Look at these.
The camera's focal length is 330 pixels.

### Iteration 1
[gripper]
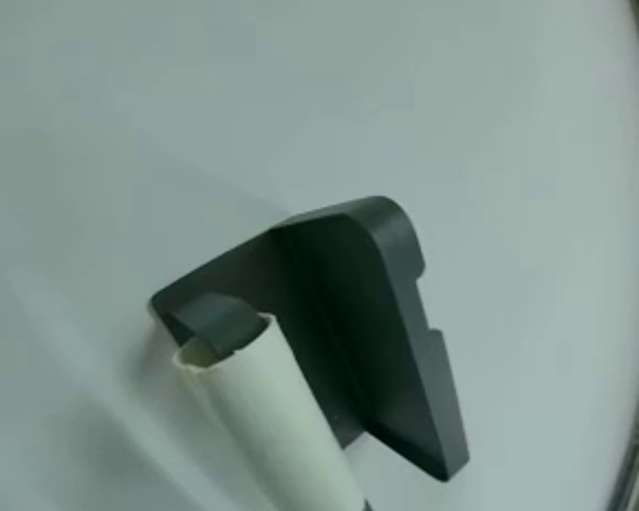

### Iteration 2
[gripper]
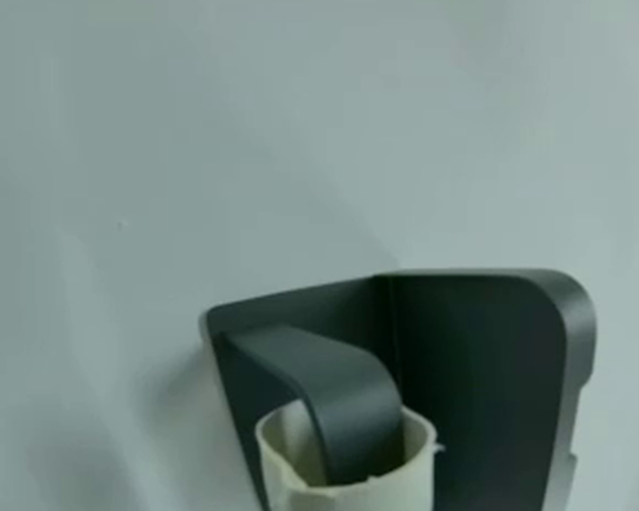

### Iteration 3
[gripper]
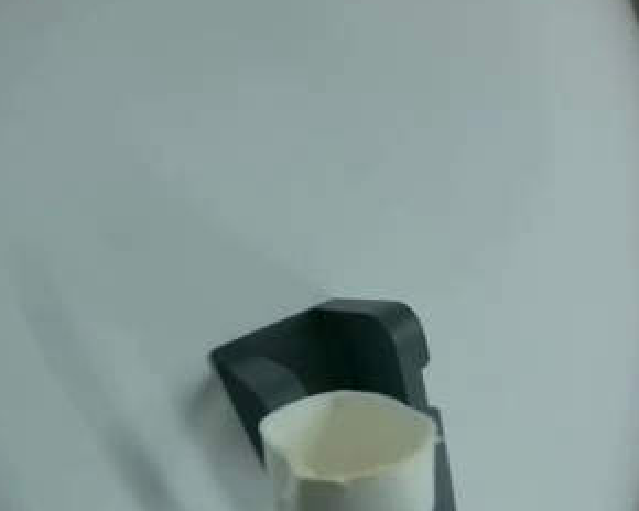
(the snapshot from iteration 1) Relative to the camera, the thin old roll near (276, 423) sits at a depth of 10.0 cm.
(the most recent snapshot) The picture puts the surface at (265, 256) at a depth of 22.5 cm.
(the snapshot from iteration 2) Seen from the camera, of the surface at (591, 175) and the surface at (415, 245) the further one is the surface at (591, 175).
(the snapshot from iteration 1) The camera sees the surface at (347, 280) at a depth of 15.4 cm.
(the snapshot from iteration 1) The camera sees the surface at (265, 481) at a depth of 10.3 cm.
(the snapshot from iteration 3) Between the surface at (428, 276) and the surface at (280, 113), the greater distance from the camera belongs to the surface at (428, 276).
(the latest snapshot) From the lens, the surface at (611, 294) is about 42.8 cm away.
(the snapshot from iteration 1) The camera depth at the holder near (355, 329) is 17.2 cm.
